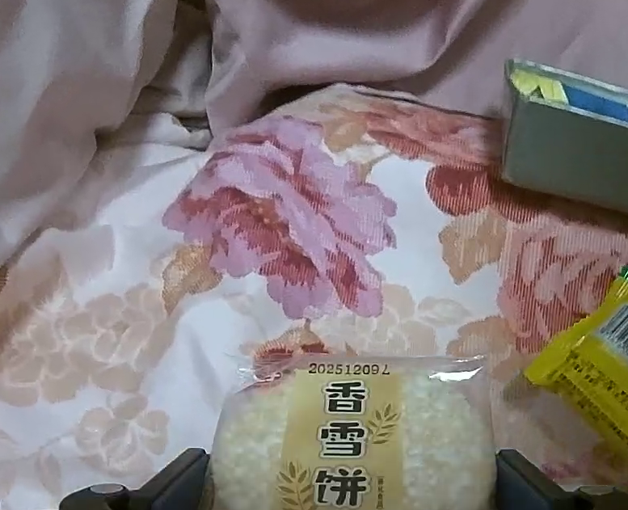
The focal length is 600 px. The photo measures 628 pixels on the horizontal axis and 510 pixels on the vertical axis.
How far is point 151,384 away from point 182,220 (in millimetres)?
92

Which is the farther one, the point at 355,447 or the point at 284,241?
the point at 284,241

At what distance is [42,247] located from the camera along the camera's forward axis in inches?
9.23

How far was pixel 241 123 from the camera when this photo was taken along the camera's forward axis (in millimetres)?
368

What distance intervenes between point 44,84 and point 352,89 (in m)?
0.209

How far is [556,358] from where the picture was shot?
18.8cm

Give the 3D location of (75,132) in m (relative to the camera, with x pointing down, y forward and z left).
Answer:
(-0.058, 0.262, 0.111)

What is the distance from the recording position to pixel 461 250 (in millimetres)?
253

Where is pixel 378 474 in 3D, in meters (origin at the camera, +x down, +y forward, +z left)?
(0.049, 0.128, -0.014)

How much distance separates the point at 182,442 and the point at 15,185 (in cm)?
12.0

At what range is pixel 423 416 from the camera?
0.462 ft

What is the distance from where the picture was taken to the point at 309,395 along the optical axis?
0.494 ft

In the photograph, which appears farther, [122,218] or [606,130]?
[122,218]

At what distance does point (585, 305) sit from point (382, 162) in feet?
0.354

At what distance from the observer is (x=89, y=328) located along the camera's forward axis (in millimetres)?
234

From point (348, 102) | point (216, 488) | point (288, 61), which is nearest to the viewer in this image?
point (216, 488)

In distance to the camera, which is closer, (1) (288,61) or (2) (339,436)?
(2) (339,436)

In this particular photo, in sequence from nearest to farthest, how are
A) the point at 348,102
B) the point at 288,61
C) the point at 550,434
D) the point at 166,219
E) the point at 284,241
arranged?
the point at 550,434 → the point at 284,241 → the point at 166,219 → the point at 348,102 → the point at 288,61

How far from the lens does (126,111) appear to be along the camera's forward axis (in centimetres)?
32.4

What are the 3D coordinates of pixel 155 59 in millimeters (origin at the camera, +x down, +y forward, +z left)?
(-116, 335, 93)

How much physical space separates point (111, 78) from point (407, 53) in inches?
9.34

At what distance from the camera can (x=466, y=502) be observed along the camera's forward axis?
12.2cm

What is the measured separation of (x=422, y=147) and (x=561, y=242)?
77mm
